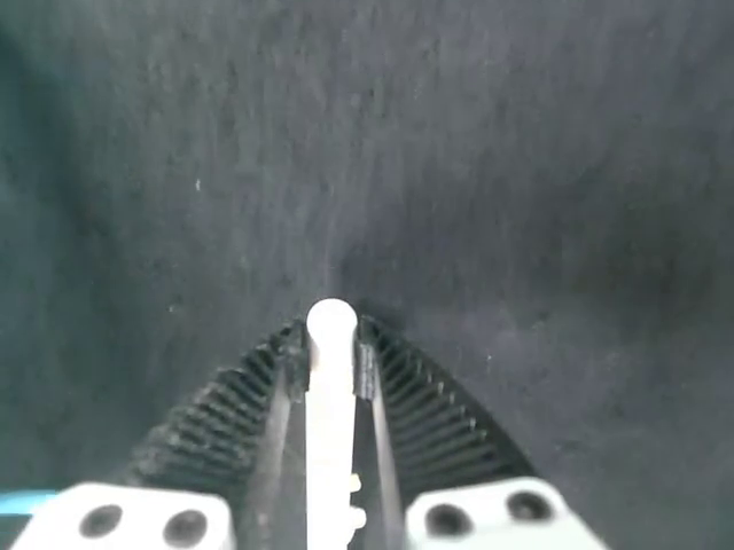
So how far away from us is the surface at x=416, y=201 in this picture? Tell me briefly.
Around 12.3 cm.

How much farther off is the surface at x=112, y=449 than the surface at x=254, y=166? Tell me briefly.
4.3 cm.

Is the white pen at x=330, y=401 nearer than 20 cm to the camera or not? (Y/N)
Y.

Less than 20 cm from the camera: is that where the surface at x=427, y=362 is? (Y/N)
Y.

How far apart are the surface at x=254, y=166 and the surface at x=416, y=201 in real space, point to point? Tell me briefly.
Just about 3.9 cm.

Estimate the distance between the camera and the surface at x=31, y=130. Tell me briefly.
About 12.1 cm.

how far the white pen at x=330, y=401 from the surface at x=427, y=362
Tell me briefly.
Around 3.0 cm.

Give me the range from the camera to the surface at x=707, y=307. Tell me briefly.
Around 13.2 cm.

